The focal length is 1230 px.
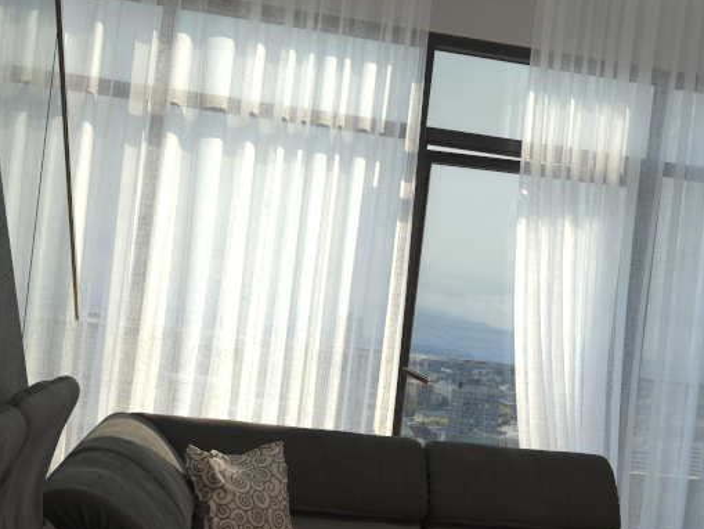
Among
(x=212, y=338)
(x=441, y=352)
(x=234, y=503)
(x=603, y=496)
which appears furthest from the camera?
(x=441, y=352)

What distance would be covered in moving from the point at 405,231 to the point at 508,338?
2.83ft

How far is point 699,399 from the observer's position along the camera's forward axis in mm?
5741

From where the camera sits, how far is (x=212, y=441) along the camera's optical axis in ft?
12.7

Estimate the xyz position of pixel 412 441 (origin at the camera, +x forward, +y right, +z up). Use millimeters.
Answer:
(4031, 201, -582)

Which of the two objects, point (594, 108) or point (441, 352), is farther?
point (441, 352)

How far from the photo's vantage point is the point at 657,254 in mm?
5737

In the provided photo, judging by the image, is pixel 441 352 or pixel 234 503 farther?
pixel 441 352

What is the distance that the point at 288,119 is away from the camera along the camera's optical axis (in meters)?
5.52

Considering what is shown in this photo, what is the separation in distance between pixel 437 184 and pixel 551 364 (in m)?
1.13

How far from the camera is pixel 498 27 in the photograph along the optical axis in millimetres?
5776

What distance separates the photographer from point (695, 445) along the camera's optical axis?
5715 millimetres

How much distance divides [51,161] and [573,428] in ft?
10.1

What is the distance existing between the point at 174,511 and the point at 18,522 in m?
0.91

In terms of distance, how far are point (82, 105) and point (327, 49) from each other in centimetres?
110

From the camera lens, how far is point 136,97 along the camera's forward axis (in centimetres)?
541

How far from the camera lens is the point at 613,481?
13.1 ft

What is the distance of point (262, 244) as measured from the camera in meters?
5.45

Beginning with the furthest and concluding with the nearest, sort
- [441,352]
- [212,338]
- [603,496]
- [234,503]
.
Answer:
1. [441,352]
2. [212,338]
3. [603,496]
4. [234,503]

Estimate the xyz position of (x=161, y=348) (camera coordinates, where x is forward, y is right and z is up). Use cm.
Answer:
(540, -82, -36)

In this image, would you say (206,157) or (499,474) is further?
(206,157)

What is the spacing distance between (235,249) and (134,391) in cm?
76

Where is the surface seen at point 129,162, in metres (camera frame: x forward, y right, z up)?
(5.40, -0.94, 0.43)
